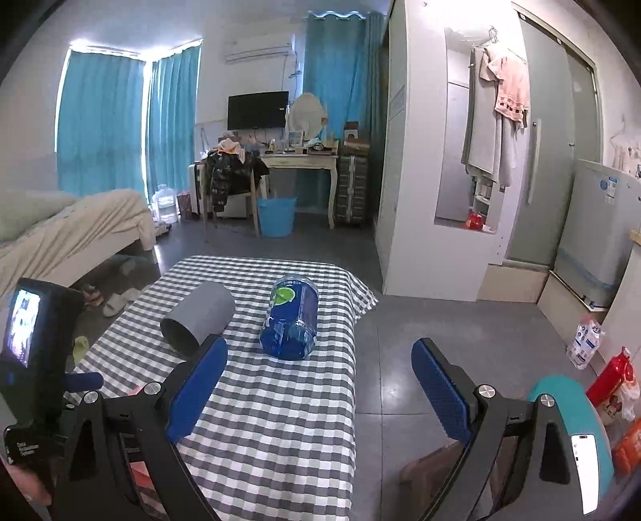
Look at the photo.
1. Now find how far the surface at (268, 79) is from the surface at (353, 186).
About 1.63 meters.
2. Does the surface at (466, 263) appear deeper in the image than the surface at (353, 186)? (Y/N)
N.
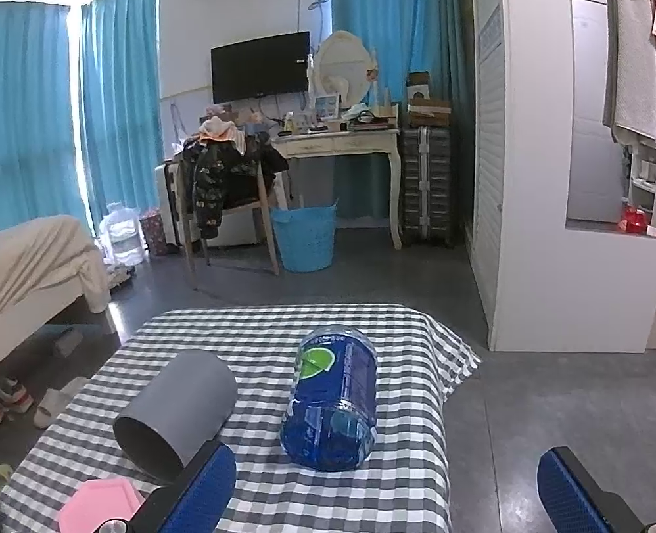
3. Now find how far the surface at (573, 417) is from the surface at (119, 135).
About 3.75 meters.
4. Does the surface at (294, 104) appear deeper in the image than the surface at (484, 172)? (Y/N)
Y.
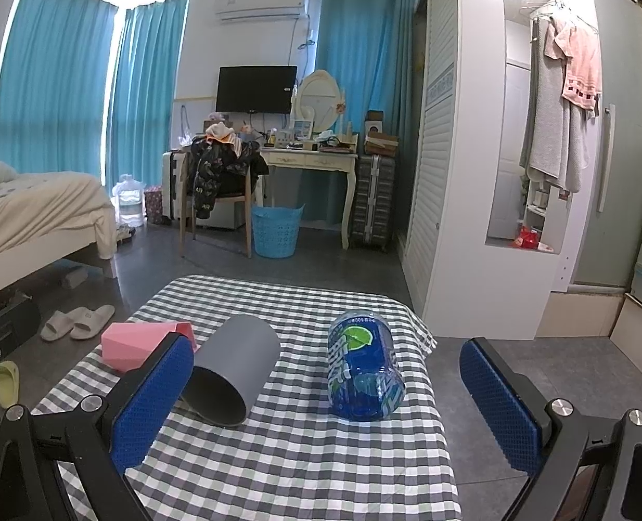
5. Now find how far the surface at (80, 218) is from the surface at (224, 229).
About 1.39 meters.
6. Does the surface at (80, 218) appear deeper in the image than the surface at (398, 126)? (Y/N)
N.
